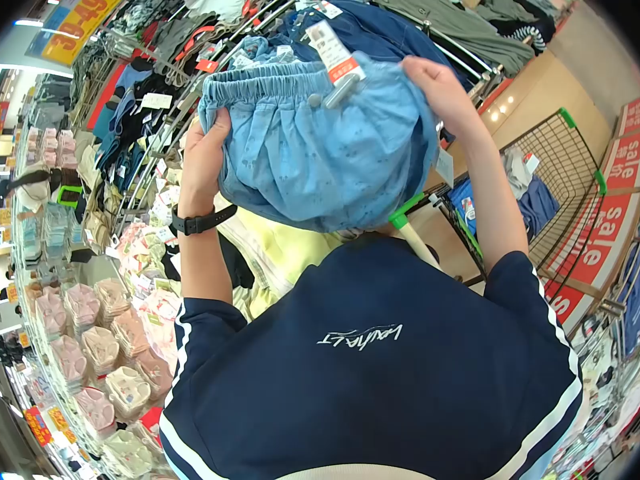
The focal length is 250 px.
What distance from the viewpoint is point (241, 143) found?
24.9cm

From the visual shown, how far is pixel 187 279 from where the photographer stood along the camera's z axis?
0.318 meters

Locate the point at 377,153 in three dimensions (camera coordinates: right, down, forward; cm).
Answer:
(7.8, -11.7, 31.1)

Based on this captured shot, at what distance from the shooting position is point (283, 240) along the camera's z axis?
0.616m

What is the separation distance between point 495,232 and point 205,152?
1.295ft

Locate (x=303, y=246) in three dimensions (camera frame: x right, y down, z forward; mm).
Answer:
(-38, 14, 573)

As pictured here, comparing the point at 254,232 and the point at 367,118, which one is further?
the point at 254,232

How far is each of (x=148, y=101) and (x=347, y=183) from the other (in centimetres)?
88.0

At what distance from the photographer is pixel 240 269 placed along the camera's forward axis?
696 millimetres

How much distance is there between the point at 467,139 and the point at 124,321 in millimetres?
2391

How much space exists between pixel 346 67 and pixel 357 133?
86mm

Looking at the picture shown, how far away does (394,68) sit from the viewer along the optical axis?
245mm

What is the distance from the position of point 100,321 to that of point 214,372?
8.352 ft

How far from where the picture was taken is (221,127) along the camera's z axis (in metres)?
0.235

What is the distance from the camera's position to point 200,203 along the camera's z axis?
27.5 centimetres

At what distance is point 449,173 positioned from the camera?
0.389 meters

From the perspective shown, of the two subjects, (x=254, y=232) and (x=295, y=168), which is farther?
(x=254, y=232)

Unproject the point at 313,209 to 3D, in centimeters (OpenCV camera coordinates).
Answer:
(-0.9, -4.5, 36.1)

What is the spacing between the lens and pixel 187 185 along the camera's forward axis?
248mm

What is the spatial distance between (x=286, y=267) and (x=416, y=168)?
38.0cm
